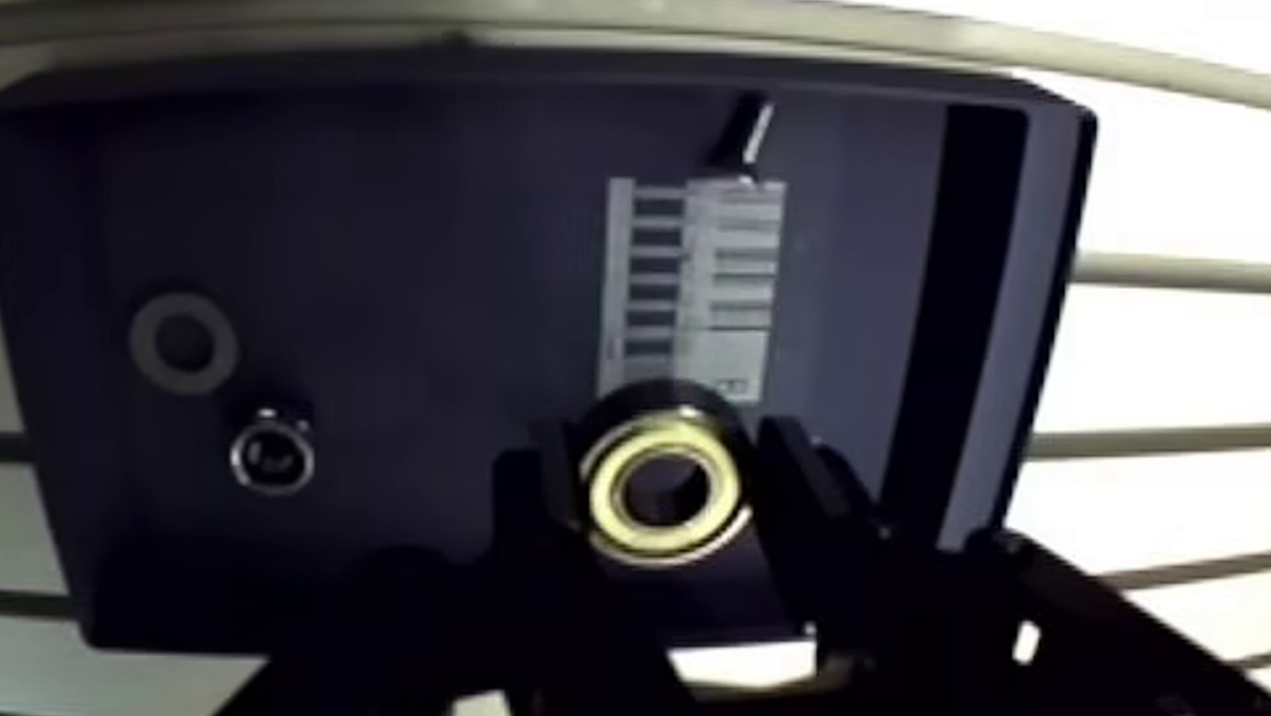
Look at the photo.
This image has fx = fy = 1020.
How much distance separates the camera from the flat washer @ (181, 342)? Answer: 20 cm
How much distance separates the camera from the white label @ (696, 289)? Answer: 20 cm
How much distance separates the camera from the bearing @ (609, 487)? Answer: 18 cm
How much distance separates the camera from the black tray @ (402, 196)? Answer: 20 cm
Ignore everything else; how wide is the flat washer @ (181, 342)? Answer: 2 cm
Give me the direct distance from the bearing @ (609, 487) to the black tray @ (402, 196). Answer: 7 cm
